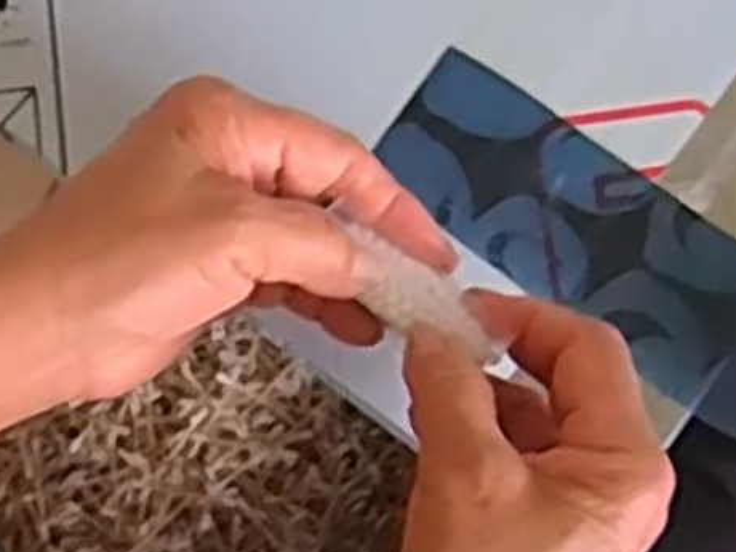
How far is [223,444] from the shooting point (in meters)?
0.824

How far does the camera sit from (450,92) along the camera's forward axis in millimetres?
461

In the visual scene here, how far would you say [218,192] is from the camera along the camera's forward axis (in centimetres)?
33.0

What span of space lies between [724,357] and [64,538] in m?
0.519

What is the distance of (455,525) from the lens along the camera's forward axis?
0.316m

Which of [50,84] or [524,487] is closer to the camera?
[524,487]

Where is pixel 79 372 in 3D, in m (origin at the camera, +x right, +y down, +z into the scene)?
(-0.077, 0.026, 0.336)

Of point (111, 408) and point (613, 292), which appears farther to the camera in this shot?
point (111, 408)

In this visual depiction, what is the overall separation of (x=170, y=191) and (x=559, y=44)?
7.63 inches

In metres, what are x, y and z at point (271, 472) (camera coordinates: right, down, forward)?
(-0.063, 0.129, 0.825)

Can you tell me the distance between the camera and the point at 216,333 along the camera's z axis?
84.1 centimetres

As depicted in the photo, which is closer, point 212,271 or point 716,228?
point 212,271

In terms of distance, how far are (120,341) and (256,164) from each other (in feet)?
0.207

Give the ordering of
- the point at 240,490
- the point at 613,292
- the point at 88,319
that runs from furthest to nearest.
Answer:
the point at 240,490 > the point at 613,292 > the point at 88,319

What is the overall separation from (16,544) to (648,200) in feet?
1.803

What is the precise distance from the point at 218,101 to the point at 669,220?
0.596ft

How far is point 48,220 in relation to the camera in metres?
0.327

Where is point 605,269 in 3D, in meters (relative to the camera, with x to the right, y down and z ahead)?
(0.085, -0.002, 0.447)

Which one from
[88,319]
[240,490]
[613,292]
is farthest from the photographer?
[240,490]

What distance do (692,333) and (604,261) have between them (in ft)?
0.131

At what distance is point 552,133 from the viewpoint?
0.457 meters

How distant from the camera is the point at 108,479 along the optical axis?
82.7 centimetres

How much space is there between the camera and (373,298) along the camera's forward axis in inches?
14.68
